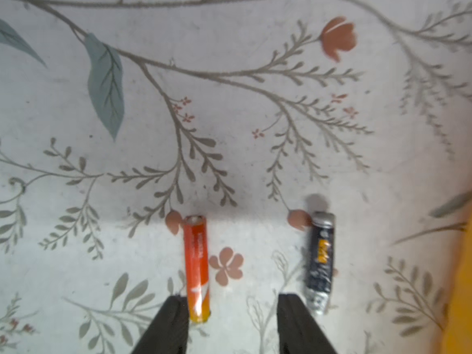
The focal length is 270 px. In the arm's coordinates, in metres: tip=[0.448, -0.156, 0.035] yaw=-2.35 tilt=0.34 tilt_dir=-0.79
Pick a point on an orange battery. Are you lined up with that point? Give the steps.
Orange battery: pixel (194, 225)
Spot straight below the gripper: (240, 259)
Gap right in the image ≈ -0.019 m
Gap up in the image ≈ 0.018 m
Image right, in the arm's axes = (cos(yaw), sin(yaw)) = (cos(-2.35), sin(-2.35)) = (-0.703, -0.711)
Image up, in the arm's axes = (-sin(yaw), cos(yaw)) = (0.711, -0.703)
Move = gap right × image right + gap up × image up = -0.019 × (-0.703, -0.711) + 0.018 × (0.711, -0.703) = (0.026, 0.001) m
Target = tip + move = (0.448, -0.156) + (0.026, 0.001) = (0.474, -0.155) m
Length of the move = √(0.026² + 0.001²) = 0.026 m
Lined up (within 0.02 m)? 0.026 ≥ 0.02, so no
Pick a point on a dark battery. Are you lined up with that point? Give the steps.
Dark battery: pixel (322, 232)
Spot straight below the gripper: (240, 259)
Gap right in the image ≈ 0.035 m
Gap up in the image ≈ 0.015 m
Image right, in the arm's axes = (cos(yaw), sin(yaw)) = (cos(-2.35), sin(-2.35)) = (-0.703, -0.711)
Image up, in the arm's axes = (-sin(yaw), cos(yaw)) = (0.711, -0.703)
Move = gap right × image right + gap up × image up = 0.035 × (-0.703, -0.711) + 0.015 × (0.711, -0.703) = (-0.014, -0.035) m
Target = tip + move = (0.448, -0.156) + (-0.014, -0.035) = (0.434, -0.191) m
Length of the move = √((-0.014)² + (-0.035)²) = 0.038 m
Lined up (within 0.02 m)? 0.038 ≥ 0.02, so no
